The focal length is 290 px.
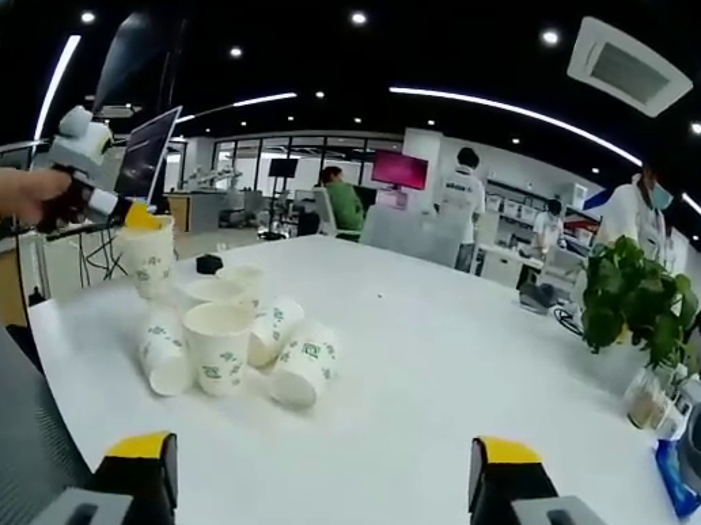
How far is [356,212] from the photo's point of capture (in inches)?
91.90

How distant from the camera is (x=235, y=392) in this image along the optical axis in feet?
0.85

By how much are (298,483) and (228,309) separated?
183mm

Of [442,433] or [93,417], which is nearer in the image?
[93,417]

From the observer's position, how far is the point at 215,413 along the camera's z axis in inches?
8.79

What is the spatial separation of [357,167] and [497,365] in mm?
5213

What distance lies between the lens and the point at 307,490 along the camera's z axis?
16.6 centimetres

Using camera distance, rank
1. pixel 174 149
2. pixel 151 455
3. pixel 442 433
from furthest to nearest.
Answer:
pixel 174 149 → pixel 442 433 → pixel 151 455

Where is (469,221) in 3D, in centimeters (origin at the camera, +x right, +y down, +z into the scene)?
(104.5, -37.8, 236.7)

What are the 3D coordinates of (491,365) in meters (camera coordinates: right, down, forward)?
(0.237, 0.161, 0.413)

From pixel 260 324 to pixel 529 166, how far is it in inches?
220.14

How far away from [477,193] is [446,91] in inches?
72.40

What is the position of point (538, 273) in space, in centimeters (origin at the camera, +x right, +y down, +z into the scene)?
(199.4, 4.5, 257.2)

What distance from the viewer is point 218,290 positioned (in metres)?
0.33

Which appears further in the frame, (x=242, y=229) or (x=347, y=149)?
(x=347, y=149)

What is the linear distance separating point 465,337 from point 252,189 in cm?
508.9

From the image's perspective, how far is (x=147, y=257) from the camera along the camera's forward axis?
25.1cm

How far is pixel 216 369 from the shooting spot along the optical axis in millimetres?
239

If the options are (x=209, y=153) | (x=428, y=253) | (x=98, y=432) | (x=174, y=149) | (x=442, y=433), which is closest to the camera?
(x=98, y=432)

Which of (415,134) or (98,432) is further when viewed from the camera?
(415,134)

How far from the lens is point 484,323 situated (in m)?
0.60

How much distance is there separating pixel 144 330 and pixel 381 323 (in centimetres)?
38.2

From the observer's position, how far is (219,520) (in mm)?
119
